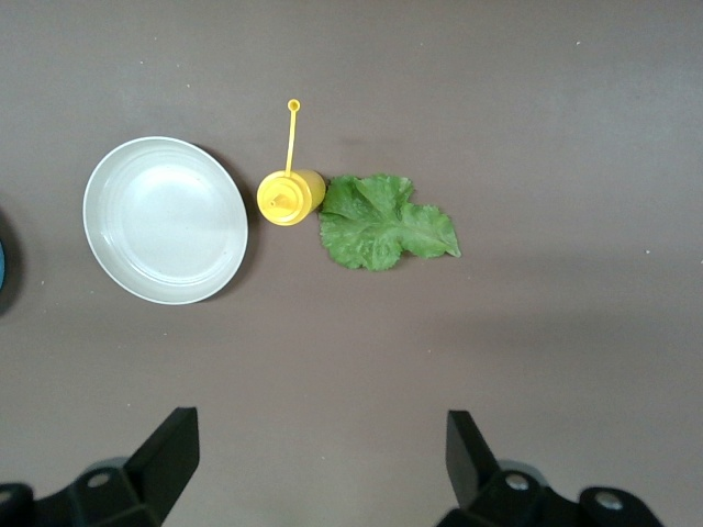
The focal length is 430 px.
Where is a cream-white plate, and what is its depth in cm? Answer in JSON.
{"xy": [165, 213], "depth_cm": 51.2}
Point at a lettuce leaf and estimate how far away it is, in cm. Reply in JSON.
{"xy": [369, 224], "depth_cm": 49.8}
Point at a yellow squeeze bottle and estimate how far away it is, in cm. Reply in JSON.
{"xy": [289, 194], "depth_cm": 35.3}
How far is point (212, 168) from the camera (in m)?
0.485
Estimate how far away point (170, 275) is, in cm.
52.8
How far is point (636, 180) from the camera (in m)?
0.477
